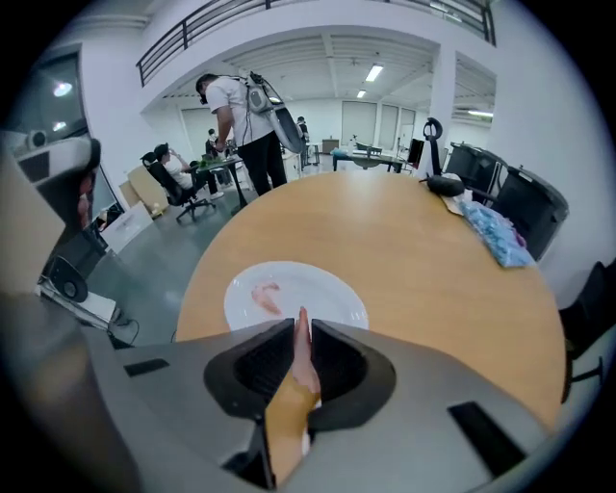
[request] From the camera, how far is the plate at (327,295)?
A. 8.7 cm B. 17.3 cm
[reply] B
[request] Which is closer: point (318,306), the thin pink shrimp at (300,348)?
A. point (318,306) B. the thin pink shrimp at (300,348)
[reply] B
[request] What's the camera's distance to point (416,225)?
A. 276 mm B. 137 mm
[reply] A
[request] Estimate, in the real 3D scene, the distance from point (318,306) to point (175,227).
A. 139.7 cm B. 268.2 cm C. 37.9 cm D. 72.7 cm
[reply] B
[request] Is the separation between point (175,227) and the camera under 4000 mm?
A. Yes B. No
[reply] A
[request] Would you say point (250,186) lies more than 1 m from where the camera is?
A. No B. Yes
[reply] B
